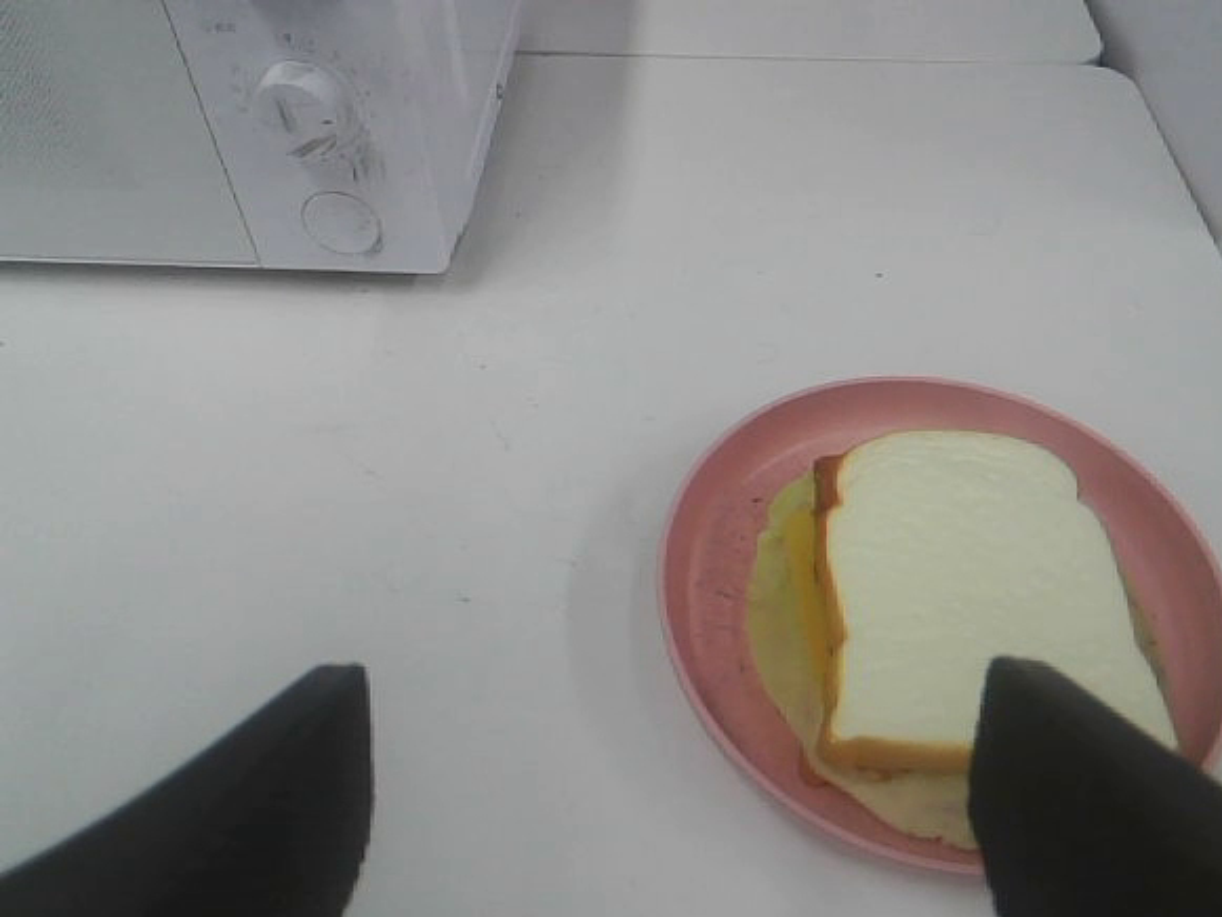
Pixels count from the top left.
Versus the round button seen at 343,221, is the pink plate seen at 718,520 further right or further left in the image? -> right
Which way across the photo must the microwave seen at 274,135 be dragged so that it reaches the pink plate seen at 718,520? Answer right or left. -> right
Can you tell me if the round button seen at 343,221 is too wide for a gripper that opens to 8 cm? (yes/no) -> no
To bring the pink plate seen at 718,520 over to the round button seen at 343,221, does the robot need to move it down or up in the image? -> up
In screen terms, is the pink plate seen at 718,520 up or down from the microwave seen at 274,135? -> down
